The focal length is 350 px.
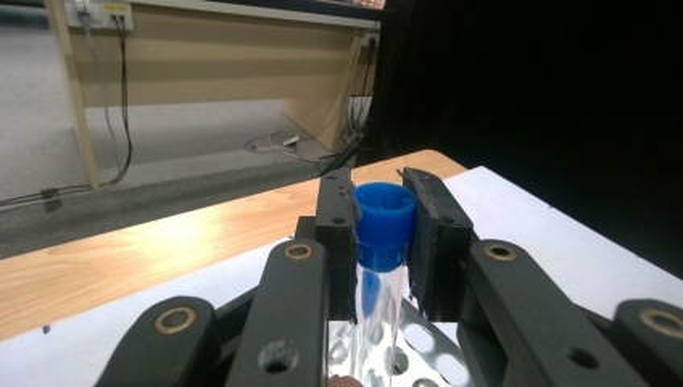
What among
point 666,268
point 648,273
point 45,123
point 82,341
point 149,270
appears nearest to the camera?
point 82,341

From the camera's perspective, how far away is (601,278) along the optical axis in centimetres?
41.0

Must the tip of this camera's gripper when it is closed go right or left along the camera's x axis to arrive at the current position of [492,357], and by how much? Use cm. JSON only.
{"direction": "right", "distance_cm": 2.0}

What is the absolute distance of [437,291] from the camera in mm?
84

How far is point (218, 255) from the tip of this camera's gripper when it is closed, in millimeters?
276

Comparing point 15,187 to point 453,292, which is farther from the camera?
point 15,187

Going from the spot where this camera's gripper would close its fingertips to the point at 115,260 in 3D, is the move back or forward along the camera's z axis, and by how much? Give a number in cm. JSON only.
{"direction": "forward", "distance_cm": 20.6}

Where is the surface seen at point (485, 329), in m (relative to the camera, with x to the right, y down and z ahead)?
(0.030, 0.029, 0.073)

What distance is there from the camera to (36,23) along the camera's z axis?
2979 millimetres

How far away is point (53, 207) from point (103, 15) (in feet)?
2.302

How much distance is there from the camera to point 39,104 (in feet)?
6.097

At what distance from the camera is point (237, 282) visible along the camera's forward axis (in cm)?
29.8

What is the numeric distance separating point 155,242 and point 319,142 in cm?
179.2

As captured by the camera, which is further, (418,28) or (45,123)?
(45,123)

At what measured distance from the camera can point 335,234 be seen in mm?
79

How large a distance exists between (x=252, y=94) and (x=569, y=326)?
1.669 meters

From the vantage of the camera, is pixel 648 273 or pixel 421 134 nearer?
pixel 648 273

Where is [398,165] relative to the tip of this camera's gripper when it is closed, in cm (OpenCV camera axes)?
(8.7, -5.0, 47.9)

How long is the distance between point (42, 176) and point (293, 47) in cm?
116.3

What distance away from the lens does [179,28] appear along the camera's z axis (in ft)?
4.111

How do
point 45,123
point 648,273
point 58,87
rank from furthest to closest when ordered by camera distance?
point 58,87, point 45,123, point 648,273

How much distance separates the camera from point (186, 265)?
32.9 cm

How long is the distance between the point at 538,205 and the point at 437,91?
3.244 ft

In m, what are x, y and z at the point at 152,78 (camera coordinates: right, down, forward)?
(-0.703, -0.429, 1.293)

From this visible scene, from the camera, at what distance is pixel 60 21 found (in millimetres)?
1051

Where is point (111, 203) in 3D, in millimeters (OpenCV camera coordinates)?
(-881, 40, 1335)

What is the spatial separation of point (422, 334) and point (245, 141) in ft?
6.152
